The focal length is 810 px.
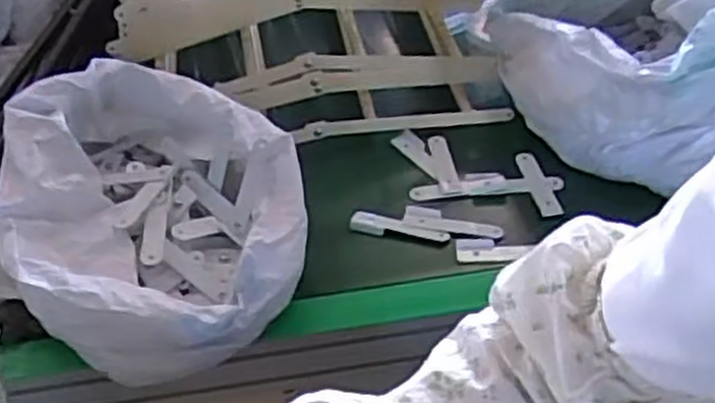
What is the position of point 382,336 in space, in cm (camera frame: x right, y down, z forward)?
(2.3, 12.3, 73.7)

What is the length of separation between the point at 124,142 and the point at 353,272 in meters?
0.278

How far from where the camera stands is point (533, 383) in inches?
14.69

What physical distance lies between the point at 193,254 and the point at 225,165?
96 mm

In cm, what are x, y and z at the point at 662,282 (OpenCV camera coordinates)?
(11.4, 3.0, 30.7)

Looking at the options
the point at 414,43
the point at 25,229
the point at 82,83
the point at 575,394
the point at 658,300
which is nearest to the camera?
the point at 658,300

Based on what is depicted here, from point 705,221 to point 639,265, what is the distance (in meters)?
0.049

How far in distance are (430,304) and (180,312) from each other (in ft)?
0.733

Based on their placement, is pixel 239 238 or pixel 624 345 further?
pixel 239 238

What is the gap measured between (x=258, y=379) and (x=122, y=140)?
0.291 metres

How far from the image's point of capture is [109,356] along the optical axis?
0.667 metres

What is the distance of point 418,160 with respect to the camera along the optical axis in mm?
914

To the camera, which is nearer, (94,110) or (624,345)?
(624,345)

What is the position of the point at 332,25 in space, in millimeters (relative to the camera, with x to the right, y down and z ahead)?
(-32, -216, 1002)

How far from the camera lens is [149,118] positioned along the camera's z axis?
0.834m

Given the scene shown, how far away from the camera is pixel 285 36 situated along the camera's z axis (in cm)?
100.0

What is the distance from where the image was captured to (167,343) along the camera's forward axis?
672mm

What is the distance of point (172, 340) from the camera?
0.671 meters

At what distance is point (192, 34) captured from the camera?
0.942 metres

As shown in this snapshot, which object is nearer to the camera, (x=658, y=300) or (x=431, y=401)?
(x=658, y=300)

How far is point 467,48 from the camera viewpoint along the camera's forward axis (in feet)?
3.561

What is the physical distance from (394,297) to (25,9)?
634 millimetres

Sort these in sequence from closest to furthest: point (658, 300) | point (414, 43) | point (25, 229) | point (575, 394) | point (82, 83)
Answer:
point (658, 300)
point (575, 394)
point (25, 229)
point (82, 83)
point (414, 43)
